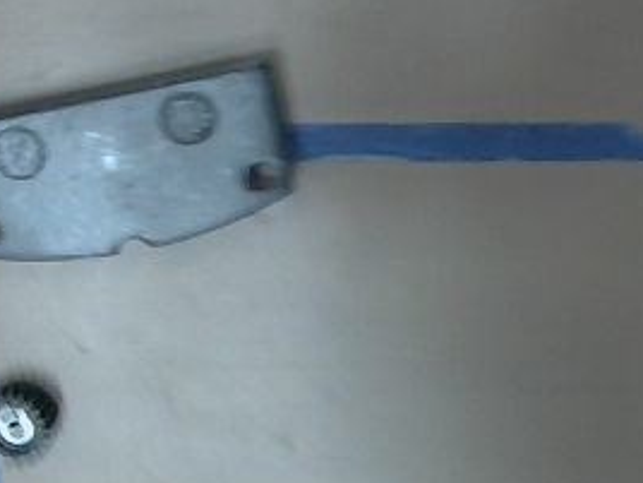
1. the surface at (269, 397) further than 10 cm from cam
yes
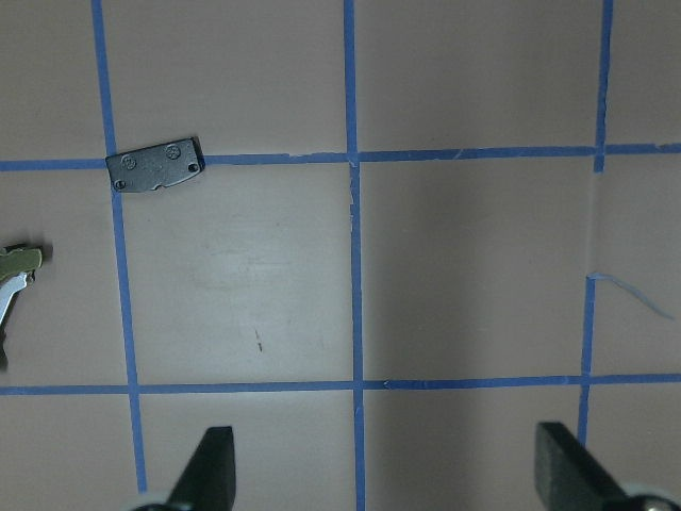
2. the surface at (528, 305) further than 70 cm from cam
no
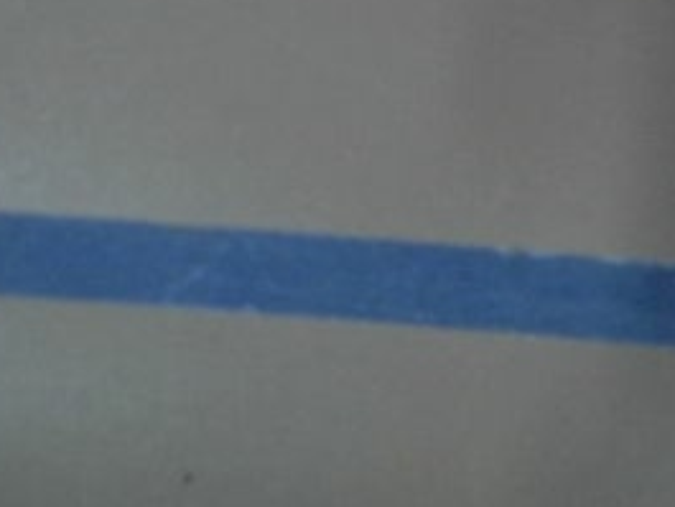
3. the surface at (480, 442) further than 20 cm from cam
no
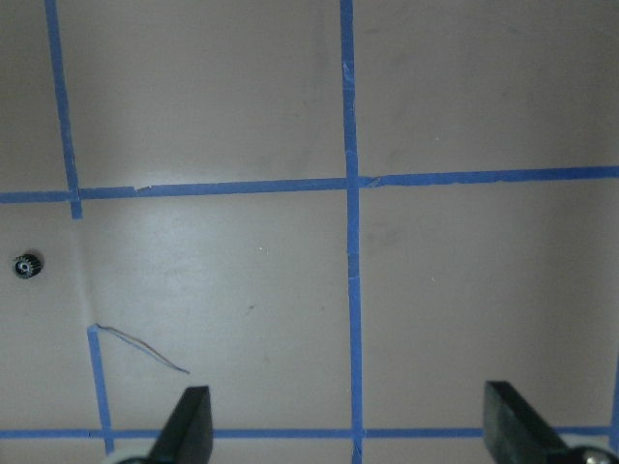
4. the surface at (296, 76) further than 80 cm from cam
no
